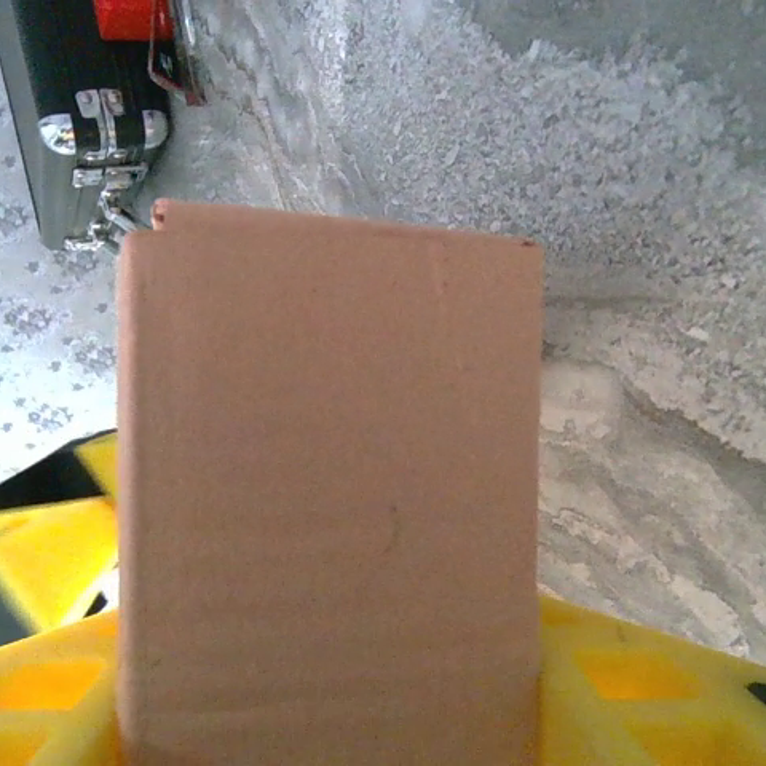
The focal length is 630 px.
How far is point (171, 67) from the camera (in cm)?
28.3
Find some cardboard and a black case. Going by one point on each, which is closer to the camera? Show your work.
Cardboard: at (331, 374), depth ≈ 6.1 cm
Black case: at (90, 110), depth ≈ 30.8 cm
Depths: 6.1 < 30.8
Answer: cardboard
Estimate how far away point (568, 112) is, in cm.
10.8
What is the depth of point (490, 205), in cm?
13.0
